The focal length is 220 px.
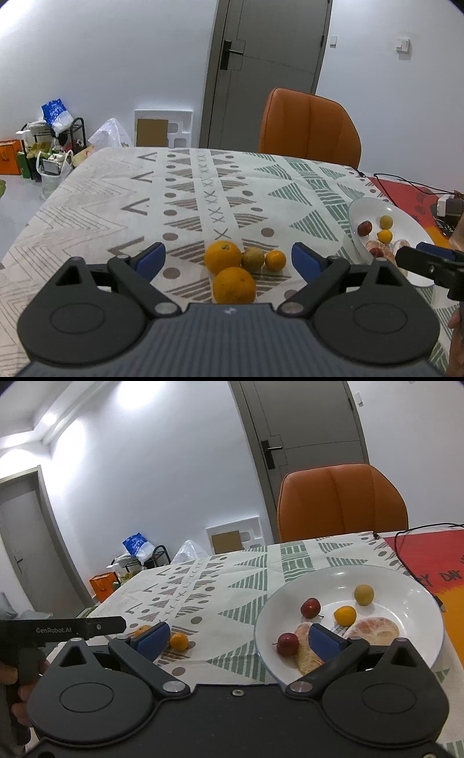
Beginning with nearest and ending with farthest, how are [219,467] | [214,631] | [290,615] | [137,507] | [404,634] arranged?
[404,634], [290,615], [214,631], [219,467], [137,507]

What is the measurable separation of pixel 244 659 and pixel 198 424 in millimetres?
1789

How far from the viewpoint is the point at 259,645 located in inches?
8.01

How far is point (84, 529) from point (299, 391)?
2.67 metres

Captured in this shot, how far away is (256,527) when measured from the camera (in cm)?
174.0

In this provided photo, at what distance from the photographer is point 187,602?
1.239 ft

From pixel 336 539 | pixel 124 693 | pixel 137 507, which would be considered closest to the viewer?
pixel 124 693

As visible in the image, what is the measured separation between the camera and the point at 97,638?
346 millimetres

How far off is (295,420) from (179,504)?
1.20 m

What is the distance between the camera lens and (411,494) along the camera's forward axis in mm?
845

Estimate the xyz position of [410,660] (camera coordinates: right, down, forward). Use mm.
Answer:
(68, 35, 60)

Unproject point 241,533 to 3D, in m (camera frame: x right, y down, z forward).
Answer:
(0.027, -0.325, 1.777)

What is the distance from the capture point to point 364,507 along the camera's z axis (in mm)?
655

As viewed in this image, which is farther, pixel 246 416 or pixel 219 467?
pixel 219 467

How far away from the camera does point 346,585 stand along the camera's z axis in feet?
0.89

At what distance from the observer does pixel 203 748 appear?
35mm

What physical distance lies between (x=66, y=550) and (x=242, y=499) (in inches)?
89.17

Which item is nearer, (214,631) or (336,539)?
(214,631)

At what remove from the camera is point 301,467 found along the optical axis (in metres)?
1.46

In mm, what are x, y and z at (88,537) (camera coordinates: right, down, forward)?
(-1829, -427, 2166)

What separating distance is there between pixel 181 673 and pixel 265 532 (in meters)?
1.61

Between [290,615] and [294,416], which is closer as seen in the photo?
[290,615]

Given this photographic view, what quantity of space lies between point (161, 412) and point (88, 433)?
0.99 m
